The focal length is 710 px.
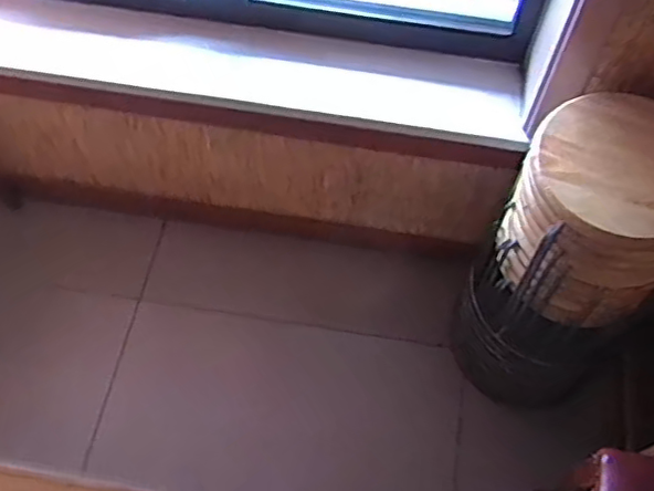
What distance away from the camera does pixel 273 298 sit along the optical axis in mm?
1839

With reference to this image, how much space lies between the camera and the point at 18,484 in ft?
2.513

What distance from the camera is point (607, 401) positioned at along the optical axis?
1.557 m

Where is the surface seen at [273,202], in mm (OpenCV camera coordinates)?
(-129, -103, 1712)

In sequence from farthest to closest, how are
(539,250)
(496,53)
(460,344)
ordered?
(460,344)
(496,53)
(539,250)

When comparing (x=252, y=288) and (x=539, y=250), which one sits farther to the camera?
(x=252, y=288)

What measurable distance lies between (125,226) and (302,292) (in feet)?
1.537

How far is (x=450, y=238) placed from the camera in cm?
166.4

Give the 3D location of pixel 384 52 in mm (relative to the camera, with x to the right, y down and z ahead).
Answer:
(117, -390, 1426)

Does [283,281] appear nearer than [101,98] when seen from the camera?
No

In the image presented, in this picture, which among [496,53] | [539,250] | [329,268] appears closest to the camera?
[539,250]

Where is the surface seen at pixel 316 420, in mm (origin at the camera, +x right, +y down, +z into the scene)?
(-25, 420, 1697)

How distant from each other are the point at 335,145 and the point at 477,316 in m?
0.477

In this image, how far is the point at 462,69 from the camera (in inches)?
54.90

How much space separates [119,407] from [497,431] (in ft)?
2.928

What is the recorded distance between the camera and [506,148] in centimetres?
131.2

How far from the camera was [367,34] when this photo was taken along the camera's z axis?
141.7 cm

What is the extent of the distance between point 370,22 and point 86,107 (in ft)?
2.048

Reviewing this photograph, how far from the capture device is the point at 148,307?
5.630 feet

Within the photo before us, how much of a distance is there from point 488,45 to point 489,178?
26.8cm

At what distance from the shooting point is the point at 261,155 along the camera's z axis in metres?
1.555

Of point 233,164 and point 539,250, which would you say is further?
point 233,164

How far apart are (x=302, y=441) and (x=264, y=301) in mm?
369
